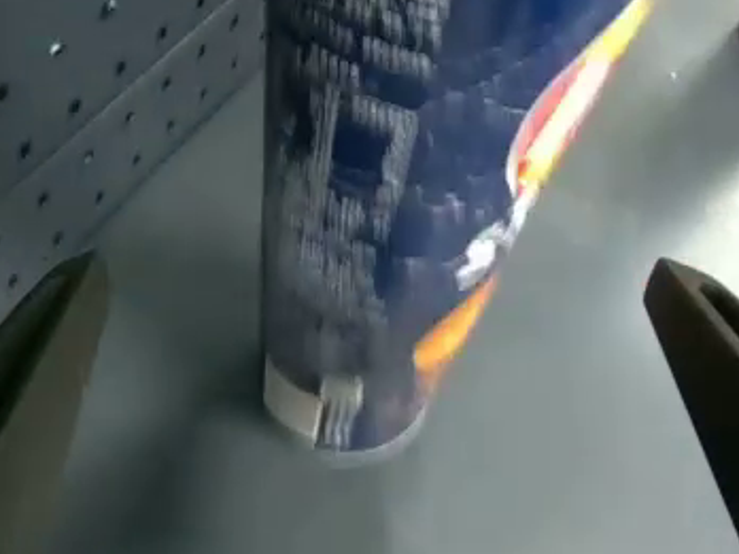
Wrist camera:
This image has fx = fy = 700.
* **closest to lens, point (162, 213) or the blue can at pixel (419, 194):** The blue can at pixel (419, 194).
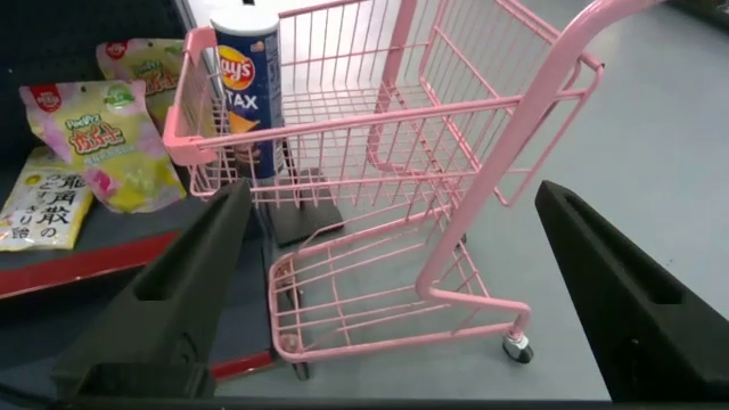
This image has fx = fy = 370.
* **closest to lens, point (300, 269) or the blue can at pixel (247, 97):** The blue can at pixel (247, 97).
